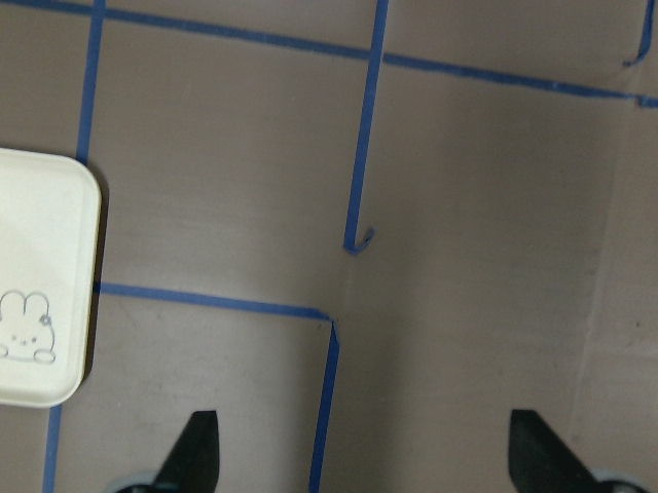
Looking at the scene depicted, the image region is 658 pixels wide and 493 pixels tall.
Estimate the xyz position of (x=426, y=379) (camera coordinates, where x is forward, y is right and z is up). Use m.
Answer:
(0.448, 0.089, -0.123)

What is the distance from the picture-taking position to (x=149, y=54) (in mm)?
412

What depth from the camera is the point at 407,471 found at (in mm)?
455

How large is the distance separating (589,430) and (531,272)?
0.17 meters

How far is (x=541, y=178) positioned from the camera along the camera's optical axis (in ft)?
1.45

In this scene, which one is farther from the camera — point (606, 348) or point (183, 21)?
point (606, 348)

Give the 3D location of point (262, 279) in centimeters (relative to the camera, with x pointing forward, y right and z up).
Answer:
(43.2, -6.2, -2.8)

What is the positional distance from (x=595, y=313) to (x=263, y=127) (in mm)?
357

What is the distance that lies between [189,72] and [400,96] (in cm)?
18.6

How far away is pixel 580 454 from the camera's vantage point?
465 mm

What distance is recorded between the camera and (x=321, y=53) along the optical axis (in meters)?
0.42

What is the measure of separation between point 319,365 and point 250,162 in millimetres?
195

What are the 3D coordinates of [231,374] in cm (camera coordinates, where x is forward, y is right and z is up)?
(43.6, -9.1, -11.5)

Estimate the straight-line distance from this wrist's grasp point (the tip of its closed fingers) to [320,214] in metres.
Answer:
0.29

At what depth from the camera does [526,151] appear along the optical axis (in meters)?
0.44

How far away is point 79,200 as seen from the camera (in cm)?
41.4

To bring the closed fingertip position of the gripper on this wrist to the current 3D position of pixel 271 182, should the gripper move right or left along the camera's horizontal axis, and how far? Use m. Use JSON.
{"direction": "left", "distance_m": 0.066}

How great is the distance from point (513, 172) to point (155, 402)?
0.39 meters

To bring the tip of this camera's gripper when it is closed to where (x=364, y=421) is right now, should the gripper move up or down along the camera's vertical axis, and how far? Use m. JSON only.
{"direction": "down", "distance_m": 0.105}

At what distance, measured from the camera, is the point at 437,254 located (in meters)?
0.44

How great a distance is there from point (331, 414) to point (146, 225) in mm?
241

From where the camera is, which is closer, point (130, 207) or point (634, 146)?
point (130, 207)

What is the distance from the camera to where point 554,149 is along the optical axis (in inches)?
17.36

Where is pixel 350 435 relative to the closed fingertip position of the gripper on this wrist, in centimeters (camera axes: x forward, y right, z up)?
(28.8, 0.5, -11.9)
